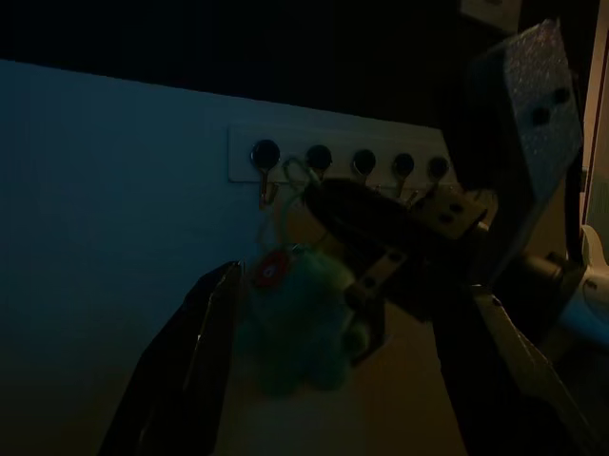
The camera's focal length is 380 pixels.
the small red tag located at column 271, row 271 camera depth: 8.8 in
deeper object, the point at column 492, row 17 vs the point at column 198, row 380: The point at column 492, row 17
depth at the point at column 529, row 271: 6.4 in
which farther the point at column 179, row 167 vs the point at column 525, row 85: The point at column 179, row 167
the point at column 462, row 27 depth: 14.5 in
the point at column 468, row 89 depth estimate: 4.6 in
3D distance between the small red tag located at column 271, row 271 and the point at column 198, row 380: 5.9 in
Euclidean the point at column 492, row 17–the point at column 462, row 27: 2.0 in
